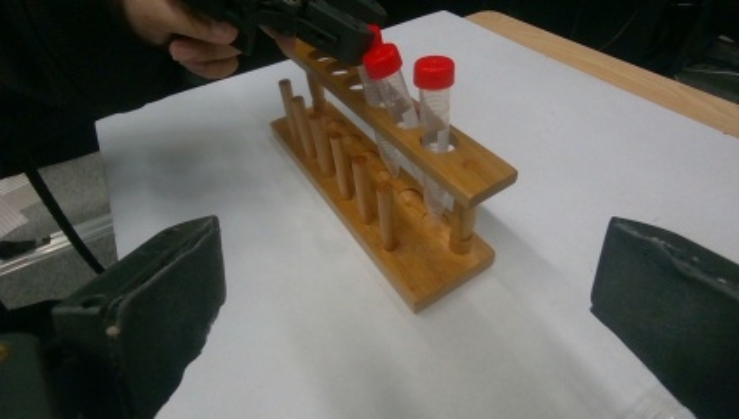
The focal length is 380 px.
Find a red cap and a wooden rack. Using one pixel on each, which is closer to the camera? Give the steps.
Red cap: at (434, 65), depth ≈ 19.2 cm
Wooden rack: at (429, 254), depth ≈ 25.5 cm
Compare the depths: 19.2 < 25.5
Closer to the camera: red cap
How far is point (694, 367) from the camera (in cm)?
6.4
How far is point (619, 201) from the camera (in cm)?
29.4
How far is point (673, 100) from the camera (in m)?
0.41
